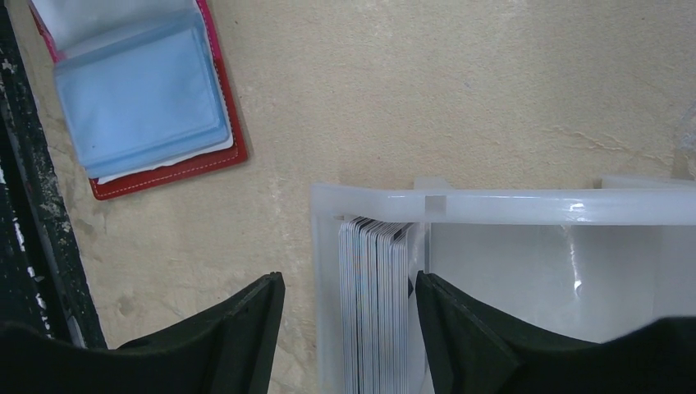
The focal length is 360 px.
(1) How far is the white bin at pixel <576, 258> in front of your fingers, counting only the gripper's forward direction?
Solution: 2.3 centimeters
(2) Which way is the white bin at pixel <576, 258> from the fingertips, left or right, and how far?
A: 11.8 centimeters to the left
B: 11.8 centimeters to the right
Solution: B: 11.8 centimeters to the right
